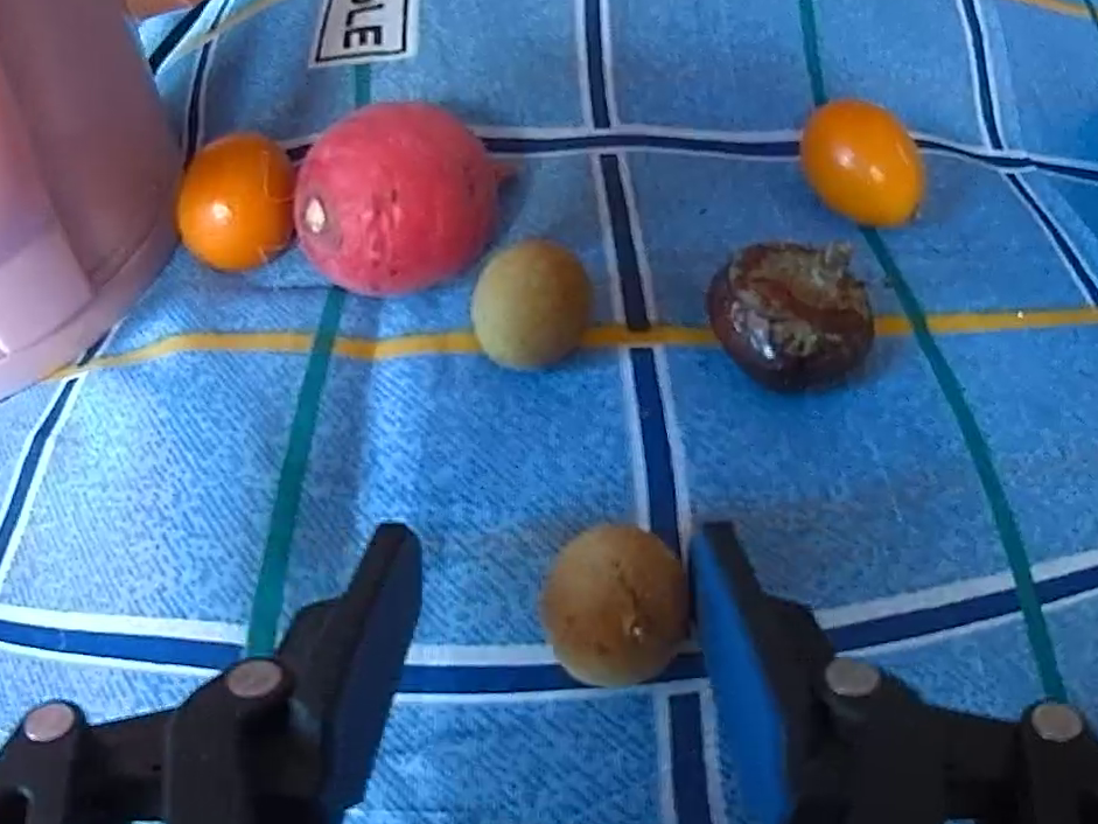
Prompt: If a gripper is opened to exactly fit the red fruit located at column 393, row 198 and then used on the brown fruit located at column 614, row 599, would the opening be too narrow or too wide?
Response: too wide

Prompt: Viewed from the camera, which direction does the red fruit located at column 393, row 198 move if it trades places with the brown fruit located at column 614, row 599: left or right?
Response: right

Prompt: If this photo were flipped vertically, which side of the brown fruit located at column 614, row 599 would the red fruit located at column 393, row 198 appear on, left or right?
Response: left

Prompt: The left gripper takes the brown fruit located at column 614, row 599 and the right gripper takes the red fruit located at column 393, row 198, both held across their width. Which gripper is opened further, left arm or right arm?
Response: right arm

